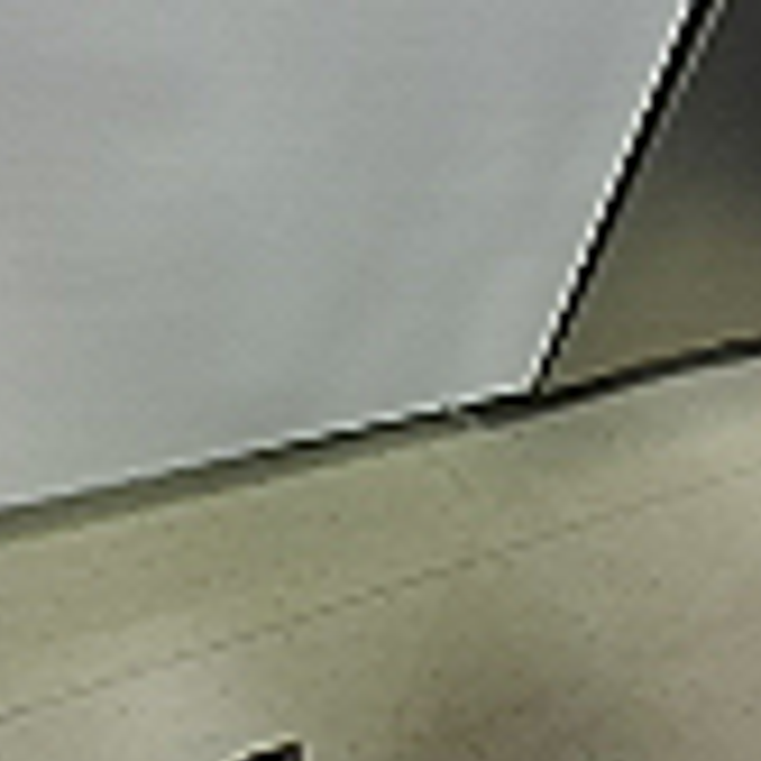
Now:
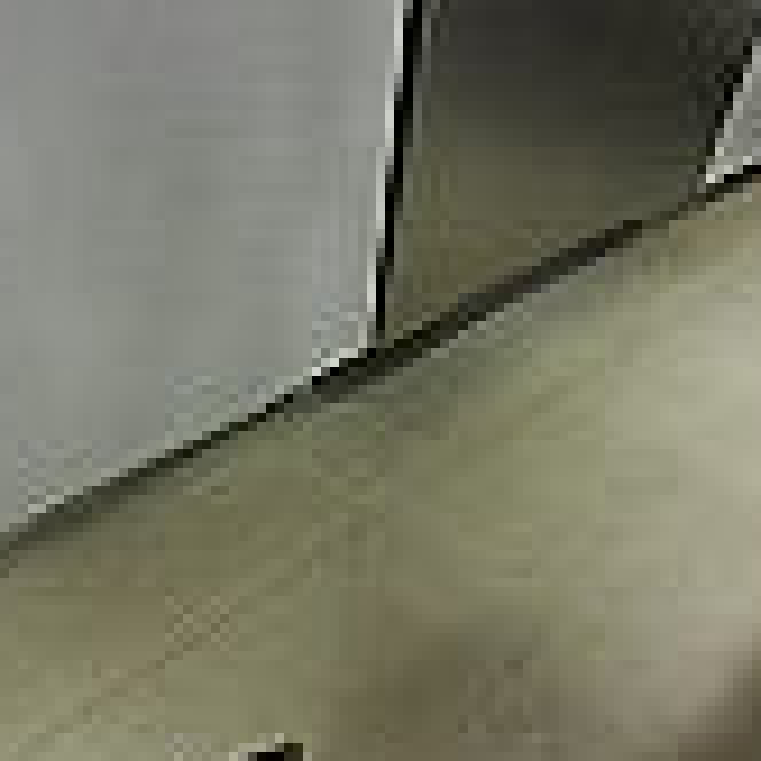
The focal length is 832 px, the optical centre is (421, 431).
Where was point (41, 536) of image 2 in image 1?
[184, 484]
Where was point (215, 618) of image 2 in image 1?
[315, 606]
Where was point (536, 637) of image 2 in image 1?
[616, 723]
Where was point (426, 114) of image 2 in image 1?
[653, 171]
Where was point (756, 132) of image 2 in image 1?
out of view
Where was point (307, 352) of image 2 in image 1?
[471, 375]
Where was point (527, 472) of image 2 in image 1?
[654, 551]
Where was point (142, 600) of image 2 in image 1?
[255, 567]
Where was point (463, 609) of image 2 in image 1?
[551, 671]
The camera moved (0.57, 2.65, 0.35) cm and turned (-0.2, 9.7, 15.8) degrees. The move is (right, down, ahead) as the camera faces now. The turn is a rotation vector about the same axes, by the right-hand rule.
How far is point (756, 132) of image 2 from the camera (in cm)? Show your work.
Same point in image 1: out of view, so can't triangulate
Estimated depth ~ 122.7 cm
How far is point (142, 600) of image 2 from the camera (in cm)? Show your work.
Same point in image 1: (255, 567)
Lens distortion: small
Without the rotation = (255, 567) rotated by (0.2, -9.7, -15.8) degrees = (150, 632)
Disparity in y = 632 - 600 = 32 px
Pixels from centre = 632 - 431 = 201 px
Depth = (focal length * move down - pixels from centre * move ahead) / disparity = (832 * 2.65 - 201 * 0.35) / 32 = (2204.8 - 70.35) / 32 = 2134.45 / 32 = 66.7 cm
